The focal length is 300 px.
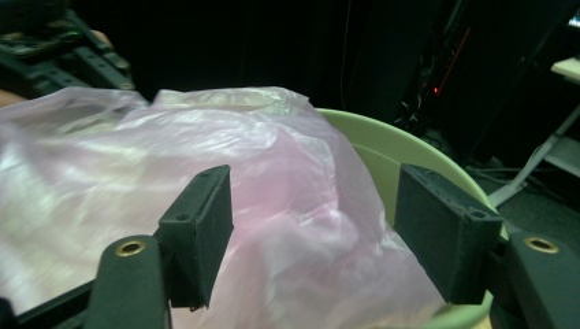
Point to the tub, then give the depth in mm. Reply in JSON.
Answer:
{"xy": [404, 150], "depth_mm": 291}

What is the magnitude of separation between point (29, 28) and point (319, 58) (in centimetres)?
144.9

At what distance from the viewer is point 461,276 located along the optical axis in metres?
0.07

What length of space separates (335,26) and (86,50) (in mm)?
1412

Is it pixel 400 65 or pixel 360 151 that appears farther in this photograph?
pixel 400 65

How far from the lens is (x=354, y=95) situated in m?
1.66

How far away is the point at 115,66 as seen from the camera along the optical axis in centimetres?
21.4

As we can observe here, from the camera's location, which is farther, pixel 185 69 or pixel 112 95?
pixel 185 69

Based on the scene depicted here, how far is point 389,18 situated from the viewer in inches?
55.13

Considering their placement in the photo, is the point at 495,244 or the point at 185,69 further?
the point at 185,69

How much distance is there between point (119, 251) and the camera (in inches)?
2.44

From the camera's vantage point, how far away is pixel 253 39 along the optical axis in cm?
146.9

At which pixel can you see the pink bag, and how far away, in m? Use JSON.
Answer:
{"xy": [167, 173], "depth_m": 0.162}

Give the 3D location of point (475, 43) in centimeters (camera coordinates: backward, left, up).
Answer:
(-165.9, -104.5, 68.0)

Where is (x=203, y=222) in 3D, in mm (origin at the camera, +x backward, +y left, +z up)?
(-71, 21, -14)

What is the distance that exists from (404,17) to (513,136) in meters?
1.02

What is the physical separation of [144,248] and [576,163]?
6.596ft

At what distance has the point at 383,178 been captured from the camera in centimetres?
31.5

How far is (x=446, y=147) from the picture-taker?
1887mm
